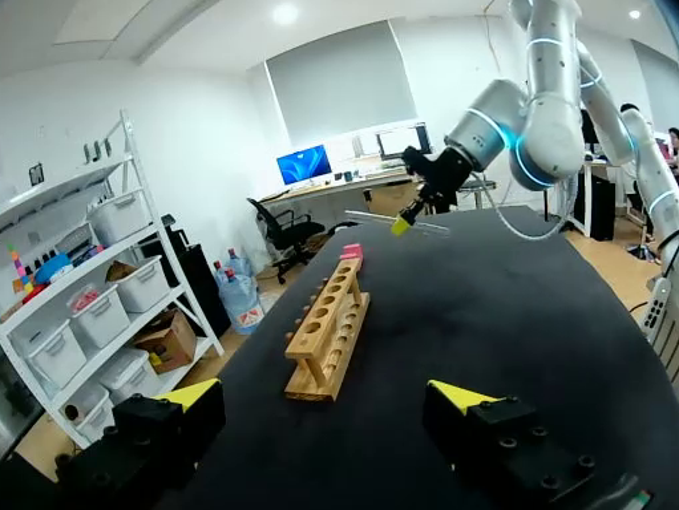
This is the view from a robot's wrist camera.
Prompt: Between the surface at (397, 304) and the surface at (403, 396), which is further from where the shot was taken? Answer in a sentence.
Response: The surface at (397, 304) is the farther one.

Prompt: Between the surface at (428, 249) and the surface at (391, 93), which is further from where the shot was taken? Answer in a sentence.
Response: The surface at (391, 93) is the farther one.

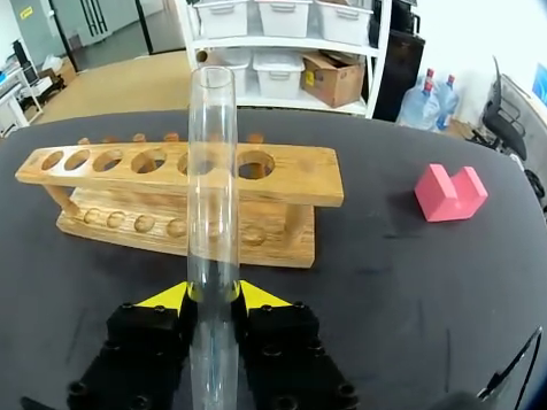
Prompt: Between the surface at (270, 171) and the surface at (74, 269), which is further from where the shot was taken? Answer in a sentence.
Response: The surface at (74, 269) is the farther one.

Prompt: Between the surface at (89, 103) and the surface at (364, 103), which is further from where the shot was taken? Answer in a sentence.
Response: The surface at (89, 103) is the farther one.

